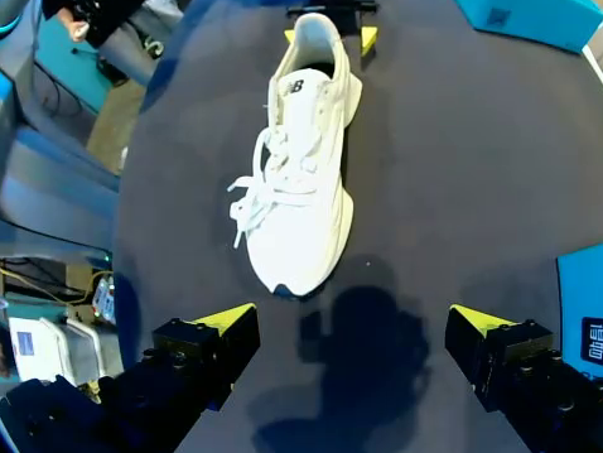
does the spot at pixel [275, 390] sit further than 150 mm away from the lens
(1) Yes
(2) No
1
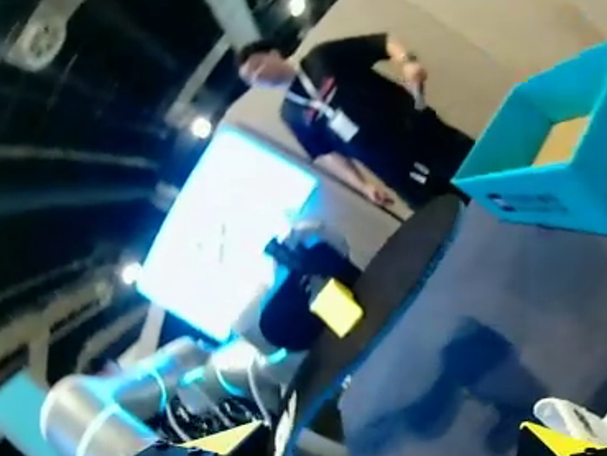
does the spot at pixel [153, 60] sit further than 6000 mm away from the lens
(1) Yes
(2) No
2
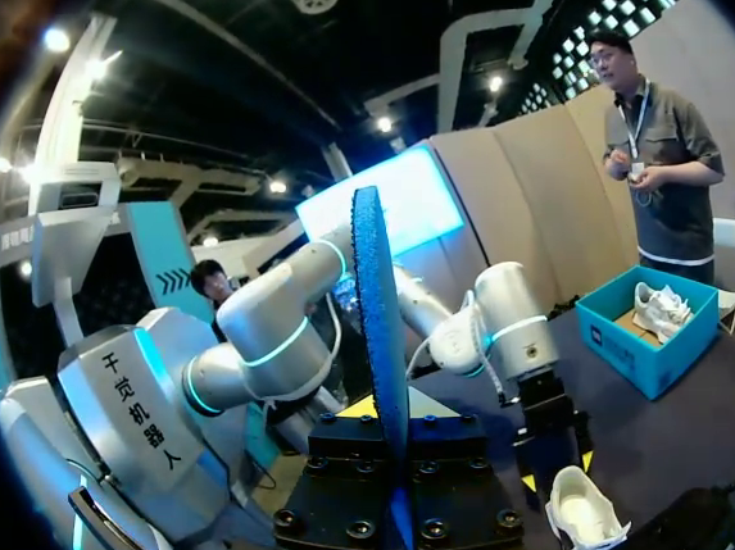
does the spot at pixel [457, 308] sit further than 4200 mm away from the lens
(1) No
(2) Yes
1
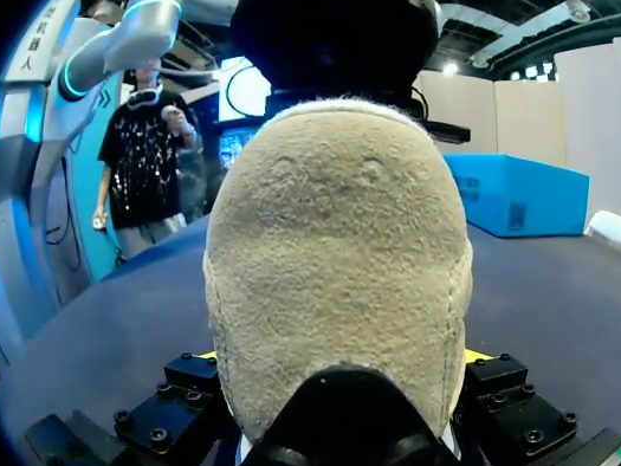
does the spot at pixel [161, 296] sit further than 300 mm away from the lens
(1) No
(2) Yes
1
